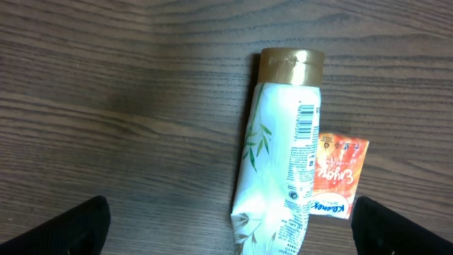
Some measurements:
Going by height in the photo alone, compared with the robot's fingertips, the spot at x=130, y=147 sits higher.
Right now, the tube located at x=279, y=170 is 9.4 cm from the gripper tips.
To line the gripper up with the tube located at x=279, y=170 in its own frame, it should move 4.1 cm right and 3.6 cm down.
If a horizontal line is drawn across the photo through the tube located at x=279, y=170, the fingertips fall below it.
